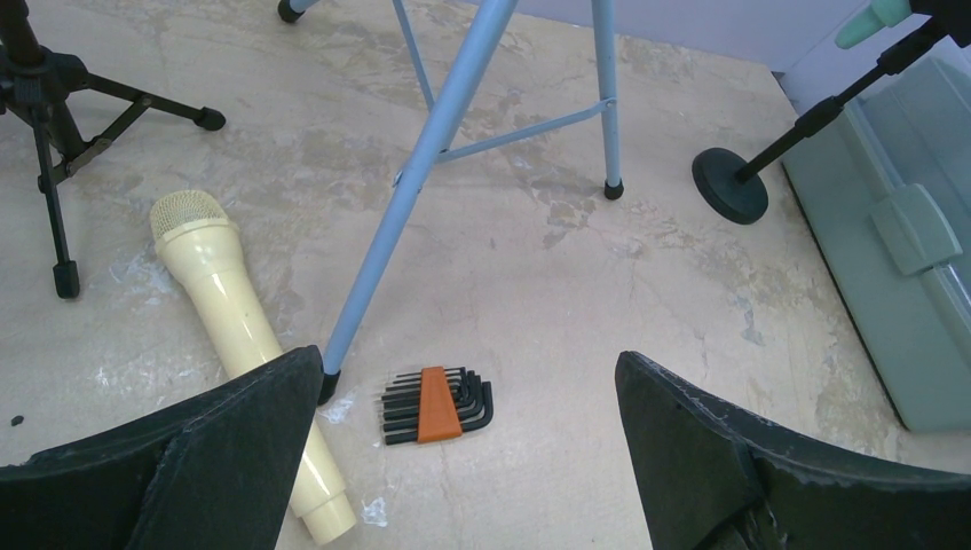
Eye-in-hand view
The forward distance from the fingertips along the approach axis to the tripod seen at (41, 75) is 170 millimeters.
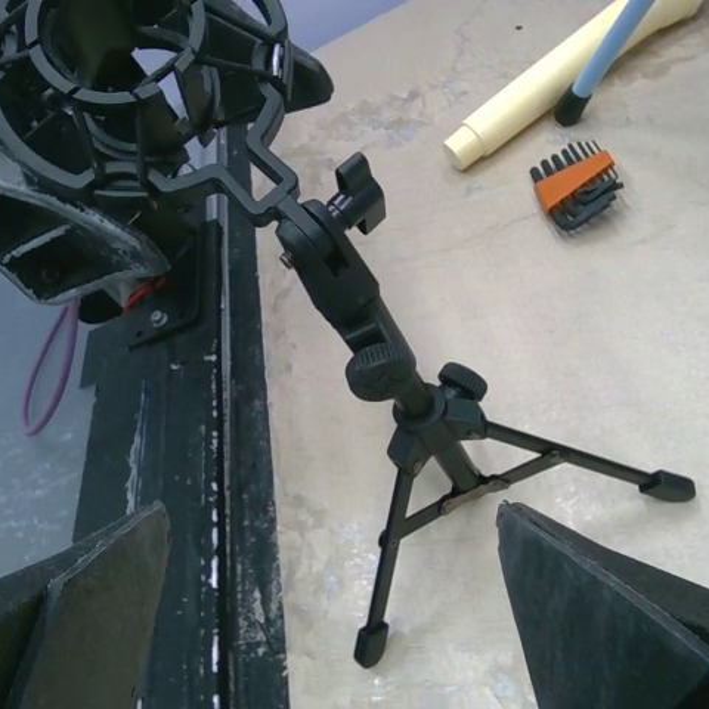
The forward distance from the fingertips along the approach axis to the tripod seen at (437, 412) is 89 millimeters.
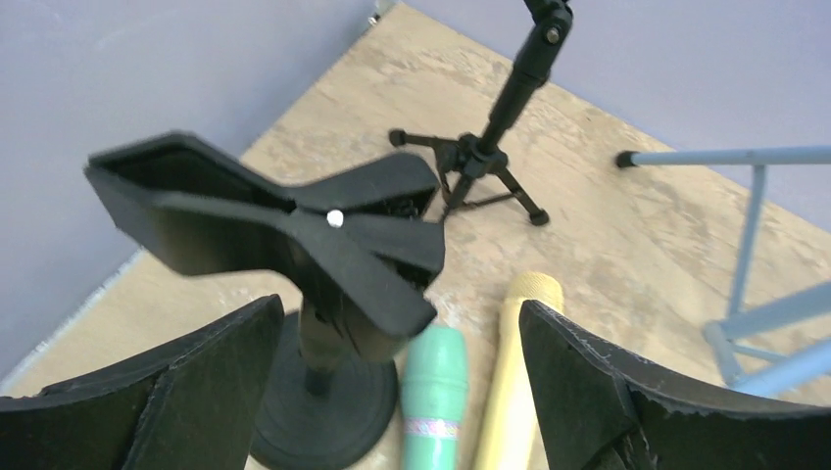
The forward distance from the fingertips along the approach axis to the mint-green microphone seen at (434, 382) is 30 millimeters.
